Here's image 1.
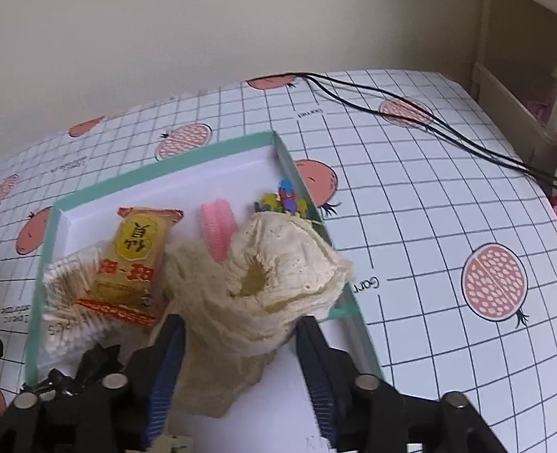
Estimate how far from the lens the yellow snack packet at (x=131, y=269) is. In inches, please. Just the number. 7.3
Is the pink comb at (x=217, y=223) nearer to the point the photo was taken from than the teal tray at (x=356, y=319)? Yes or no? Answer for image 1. No.
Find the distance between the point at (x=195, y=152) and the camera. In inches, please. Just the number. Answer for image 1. 10.5
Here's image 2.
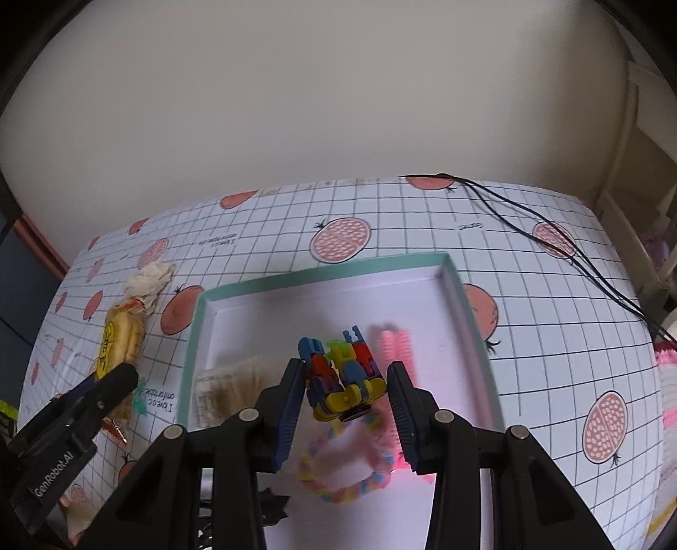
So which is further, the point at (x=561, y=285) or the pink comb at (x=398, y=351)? point at (x=561, y=285)
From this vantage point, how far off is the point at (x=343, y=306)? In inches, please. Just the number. 8.7
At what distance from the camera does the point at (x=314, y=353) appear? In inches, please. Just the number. 4.7
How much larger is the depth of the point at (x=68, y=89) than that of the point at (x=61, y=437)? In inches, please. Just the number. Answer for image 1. 12.8
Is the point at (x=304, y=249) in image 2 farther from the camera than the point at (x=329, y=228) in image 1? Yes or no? Yes.
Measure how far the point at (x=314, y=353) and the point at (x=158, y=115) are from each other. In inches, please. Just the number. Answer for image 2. 19.1
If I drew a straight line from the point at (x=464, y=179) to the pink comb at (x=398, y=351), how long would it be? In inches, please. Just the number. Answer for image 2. 10.1
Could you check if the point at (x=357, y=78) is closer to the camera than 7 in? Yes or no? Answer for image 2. No.
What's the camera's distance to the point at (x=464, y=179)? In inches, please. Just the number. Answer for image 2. 11.4
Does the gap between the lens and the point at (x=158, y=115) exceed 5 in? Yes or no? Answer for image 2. Yes.
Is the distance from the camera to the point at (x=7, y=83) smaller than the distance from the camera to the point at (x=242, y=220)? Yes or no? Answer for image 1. No.
